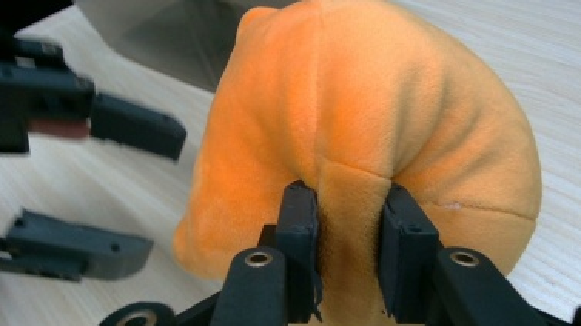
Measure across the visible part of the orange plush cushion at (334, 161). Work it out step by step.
True size ≈ 10.4 cm
Edges: (209, 117), (532, 230)
Size in pixels = √((532 − 209)² + (230 − 117)²) = 342 px
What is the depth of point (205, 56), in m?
0.242
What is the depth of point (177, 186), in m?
0.227
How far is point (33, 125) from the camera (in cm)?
14.0
